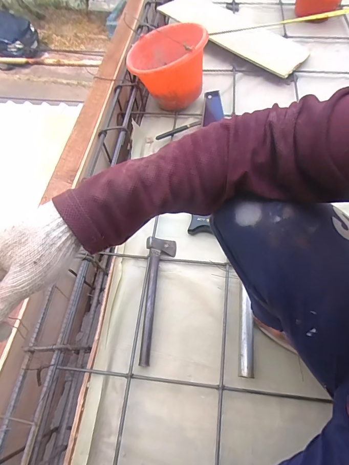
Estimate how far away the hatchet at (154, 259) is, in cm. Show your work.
Edge pixels: (156, 237), (148, 365)
True span: about 28.1 cm
Apparent span = sqrt((156 - 148)^2 + (365 - 237)^2) = 128 px
Focal length: about 290 px
Distance from the camera = focal length * true span / apparent span = 290 * 28.1 / 128 = 63.7 cm
